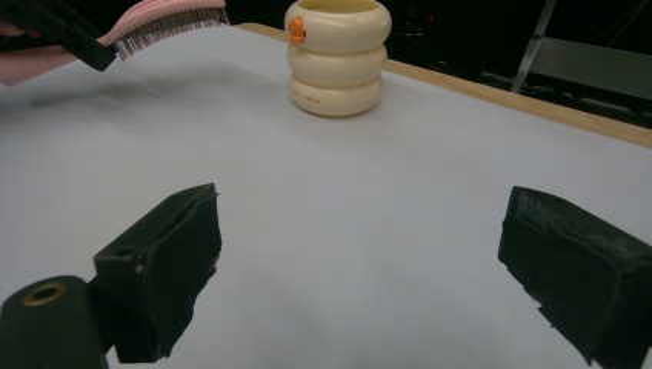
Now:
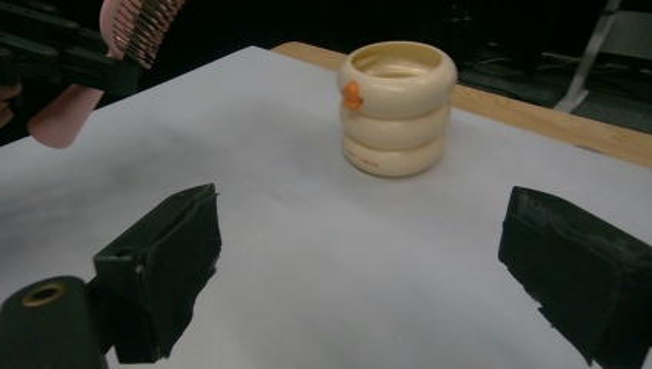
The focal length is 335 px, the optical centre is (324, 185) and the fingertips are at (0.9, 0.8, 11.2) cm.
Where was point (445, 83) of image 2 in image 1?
[380, 26]
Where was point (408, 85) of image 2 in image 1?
[347, 21]
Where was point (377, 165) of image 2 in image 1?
[319, 102]
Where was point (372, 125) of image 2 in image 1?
[315, 60]
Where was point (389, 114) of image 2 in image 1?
[330, 48]
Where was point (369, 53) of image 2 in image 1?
[314, 1]
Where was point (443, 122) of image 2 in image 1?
[379, 65]
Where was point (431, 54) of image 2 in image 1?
[368, 3]
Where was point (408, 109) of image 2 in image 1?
[347, 45]
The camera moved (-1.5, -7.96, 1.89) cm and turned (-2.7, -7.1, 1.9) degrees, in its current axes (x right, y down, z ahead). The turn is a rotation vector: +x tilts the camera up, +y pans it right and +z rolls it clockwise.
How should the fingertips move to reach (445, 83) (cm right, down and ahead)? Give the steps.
In image 1: (380, 26)
Lens distortion: small
Without the rotation = (380, 26) rotated by (2.7, 7.1, -1.9) degrees = (420, -1)
Parallax in y = -1 - 83 = -84 px
Pixels from centre = -1 - 185 = -186 px
Depth = (focal length · move down - pixels from centre · move ahead) / parallax = (335 · (-7.96) - (-186) · 1.89) / (-84) = (-2666.6 - (-351.54)) / (-84) = -2315.06 / (-84) = 27.6 cm
Right of the camera = (x - centre x) · depth / focal length = (445 - 324) · 27.6 / 335 = 10.0 cm
Down from the camera = (y - centre y) · depth / focal length = (83 - 185) · 27.6 / 335 = -8.4 cm
From the fingertips = (right, down, depth) - fingertips = (10.0, -8.4, 27.6) - (0.9, 0.8, 11.2) = (9.1, -9.2, 16.4) cm
Between the fingers? no
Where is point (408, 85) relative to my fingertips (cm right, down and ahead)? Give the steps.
In image 1: (347, 21)
Lens distortion: small
Without the rotation = (347, 21) rotated by (2.7, 7.1, -1.9) degrees = (384, -3)
Parallax in y = -3 - 85 = -88 px
Pixels from centre = -3 - 185 = -188 px
Depth = (focal length · move down - pixels from centre · move ahead) / parallax = (335 · (-7.96) - (-188) · 1.89) / (-88) = (-2666.6 - (-355.32)) / (-88) = -2311.28 / (-88) = 26.3 cm
Right of the camera = (x - centre x) · depth / focal length = (408 - 324) · 26.3 / 335 = 6.6 cm
Down from the camera = (y - centre y) · depth / focal length = (85 - 185) · 26.3 / 335 = -7.9 cm
From the fingertips = (right, down, depth) - fingertips = (6.6, -7.9, 26.3) - (0.9, 0.8, 11.2) = (5.7, -8.7, 15.1) cm
Between the fingers? no
